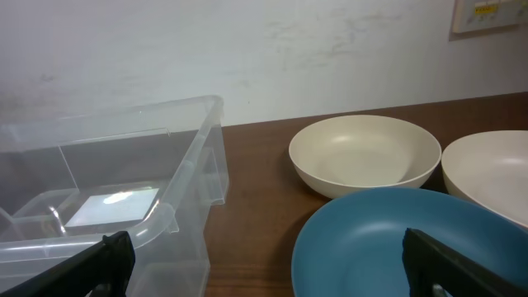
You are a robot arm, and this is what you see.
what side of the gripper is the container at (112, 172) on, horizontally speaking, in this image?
left
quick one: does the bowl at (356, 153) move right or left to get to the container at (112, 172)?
left
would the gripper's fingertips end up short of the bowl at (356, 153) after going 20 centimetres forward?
yes
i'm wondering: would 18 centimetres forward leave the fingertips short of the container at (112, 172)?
yes
